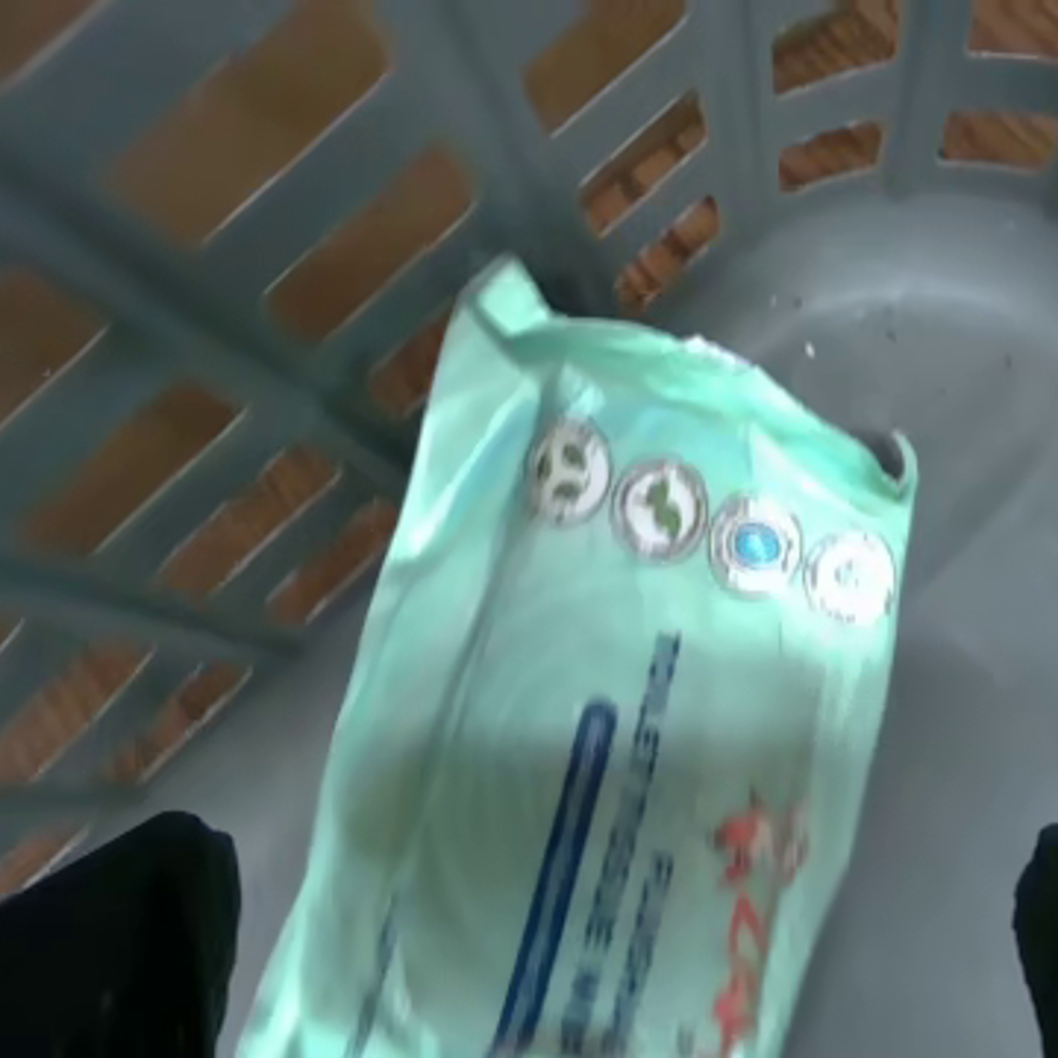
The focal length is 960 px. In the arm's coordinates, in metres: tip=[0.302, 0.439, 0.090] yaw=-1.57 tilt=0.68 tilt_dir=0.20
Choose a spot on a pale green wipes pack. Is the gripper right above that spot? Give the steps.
Pale green wipes pack: at (609, 715)
Going straight down, the gripper lands at: (648, 836)
Gap right in the image ~ -0.005 m
Gap up in the image ~ 0.015 m
Image right, in the arm's axes = (cos(yaw), sin(yaw)) = (cos(-1.57), sin(-1.57)) = (0.001, -1.000)
Image up, in the arm's axes = (-sin(yaw), cos(yaw)) = (1.000, 0.001)
Move = gap right * image right + gap up * image up = -0.005 * (0.001, -1.000) + 0.015 * (1.000, 0.001) = (0.015, 0.005) m
Goal = tip + move = (0.302, 0.439) + (0.015, 0.005) = (0.317, 0.444) m
Length of the move = sqrt(0.015**2 + 0.005**2) = 0.016 m
Lined up (within 0.02 m)? 0.016 < 0.02, so yes
